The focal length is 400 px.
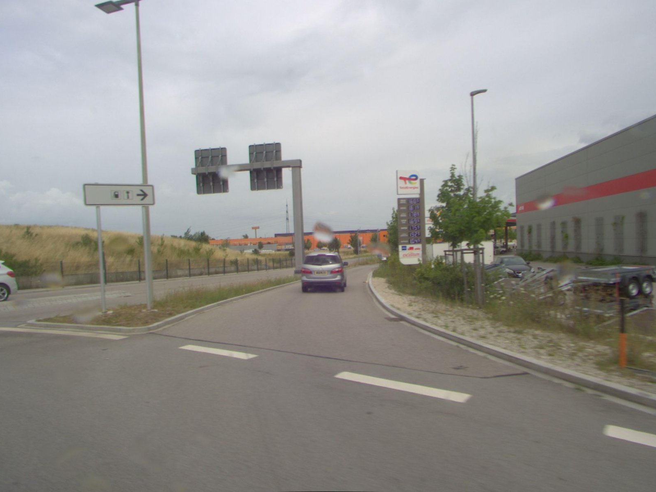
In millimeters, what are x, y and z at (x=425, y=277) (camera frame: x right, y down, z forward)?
(4580, 1418, 18868)

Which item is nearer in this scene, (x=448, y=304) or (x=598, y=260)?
(x=448, y=304)

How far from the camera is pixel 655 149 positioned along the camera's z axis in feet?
79.5

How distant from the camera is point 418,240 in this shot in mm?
23720

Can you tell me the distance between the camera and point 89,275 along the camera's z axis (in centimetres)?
2662

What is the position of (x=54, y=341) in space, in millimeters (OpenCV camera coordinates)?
(-4827, 1618, 7058)

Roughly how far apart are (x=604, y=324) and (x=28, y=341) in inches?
401

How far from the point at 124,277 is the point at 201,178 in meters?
9.12

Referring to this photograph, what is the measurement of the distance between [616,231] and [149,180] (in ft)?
101

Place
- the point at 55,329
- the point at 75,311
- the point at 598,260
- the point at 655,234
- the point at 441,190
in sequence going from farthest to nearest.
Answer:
1. the point at 598,260
2. the point at 655,234
3. the point at 441,190
4. the point at 75,311
5. the point at 55,329

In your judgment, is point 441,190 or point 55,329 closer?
point 55,329

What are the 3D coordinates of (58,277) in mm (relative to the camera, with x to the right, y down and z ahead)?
(-16616, 1880, 24643)

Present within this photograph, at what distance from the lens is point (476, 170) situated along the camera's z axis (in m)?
13.4

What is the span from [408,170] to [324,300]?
12.9 m

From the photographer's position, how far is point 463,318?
31.5 ft

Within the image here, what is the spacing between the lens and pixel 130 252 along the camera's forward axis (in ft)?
131

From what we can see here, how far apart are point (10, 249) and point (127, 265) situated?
8.40m

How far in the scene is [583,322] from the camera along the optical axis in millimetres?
8003

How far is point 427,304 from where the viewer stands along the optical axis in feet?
41.1

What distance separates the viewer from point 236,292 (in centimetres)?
1506

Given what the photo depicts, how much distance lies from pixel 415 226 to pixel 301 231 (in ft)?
24.3

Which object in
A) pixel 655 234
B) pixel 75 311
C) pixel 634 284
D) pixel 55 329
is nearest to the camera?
pixel 55 329

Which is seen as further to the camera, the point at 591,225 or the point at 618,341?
the point at 591,225
